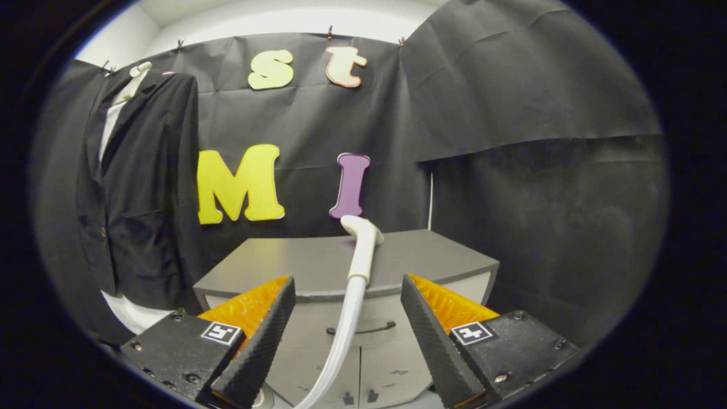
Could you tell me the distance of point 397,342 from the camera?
300mm

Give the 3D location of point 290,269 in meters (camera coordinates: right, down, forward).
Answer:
(-0.127, 0.134, 0.355)

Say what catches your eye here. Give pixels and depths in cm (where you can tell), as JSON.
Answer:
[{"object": "grey cabinet", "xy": [342, 263], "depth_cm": 39.7}, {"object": "pale hose", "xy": [336, 353]}, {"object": "dark jacket", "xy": [142, 183]}]

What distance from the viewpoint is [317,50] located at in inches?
29.19

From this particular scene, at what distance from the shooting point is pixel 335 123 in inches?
32.54

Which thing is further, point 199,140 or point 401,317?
point 199,140

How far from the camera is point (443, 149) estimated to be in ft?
2.284

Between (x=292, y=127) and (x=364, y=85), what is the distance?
400 mm

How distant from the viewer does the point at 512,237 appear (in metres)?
0.486

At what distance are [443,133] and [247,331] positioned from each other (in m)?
0.778

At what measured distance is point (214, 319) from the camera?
0.072 m

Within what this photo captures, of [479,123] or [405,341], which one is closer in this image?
[405,341]

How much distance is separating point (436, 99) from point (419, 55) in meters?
0.287

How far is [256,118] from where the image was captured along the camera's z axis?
691 mm

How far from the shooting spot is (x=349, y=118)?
844mm

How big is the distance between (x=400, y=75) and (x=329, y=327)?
113.4 cm

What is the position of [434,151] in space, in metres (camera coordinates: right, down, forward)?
(0.263, -0.221, 0.752)

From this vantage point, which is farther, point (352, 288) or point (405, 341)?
point (405, 341)
